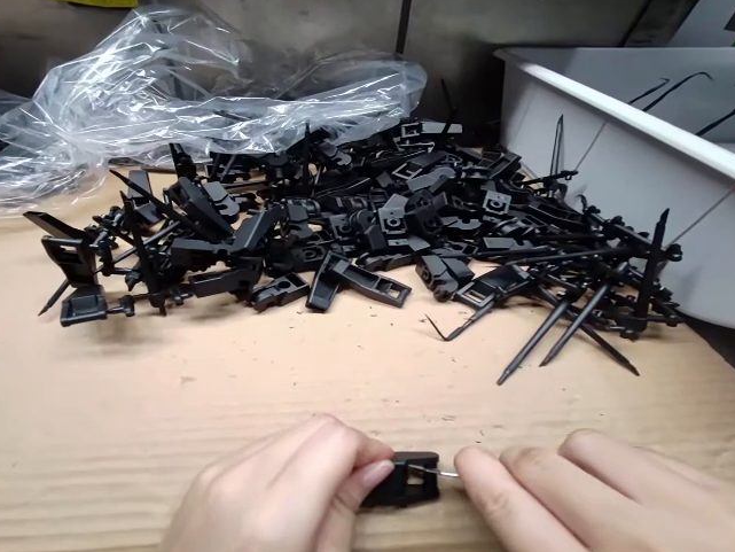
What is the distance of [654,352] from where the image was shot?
0.763 ft

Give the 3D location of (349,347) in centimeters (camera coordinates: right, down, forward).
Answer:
(-1.2, 5.4, 21.4)

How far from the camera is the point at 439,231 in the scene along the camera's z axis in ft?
0.86

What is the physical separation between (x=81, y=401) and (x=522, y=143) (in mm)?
468

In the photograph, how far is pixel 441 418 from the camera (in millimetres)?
188

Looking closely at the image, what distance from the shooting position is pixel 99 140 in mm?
224

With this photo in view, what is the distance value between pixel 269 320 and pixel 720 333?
27.4cm

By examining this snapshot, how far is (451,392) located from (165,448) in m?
0.14

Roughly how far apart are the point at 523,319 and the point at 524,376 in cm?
5.0

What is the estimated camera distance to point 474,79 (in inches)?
19.79

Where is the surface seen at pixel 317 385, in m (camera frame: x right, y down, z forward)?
(-0.027, 0.075, 0.194)

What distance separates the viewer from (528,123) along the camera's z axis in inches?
15.07

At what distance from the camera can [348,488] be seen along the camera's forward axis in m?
0.14

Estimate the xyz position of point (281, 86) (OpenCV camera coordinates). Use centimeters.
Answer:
(-9.8, -28.6, 39.0)

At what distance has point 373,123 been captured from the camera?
0.31 metres

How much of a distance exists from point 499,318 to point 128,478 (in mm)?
219

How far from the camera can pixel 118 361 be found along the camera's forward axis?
0.19 metres
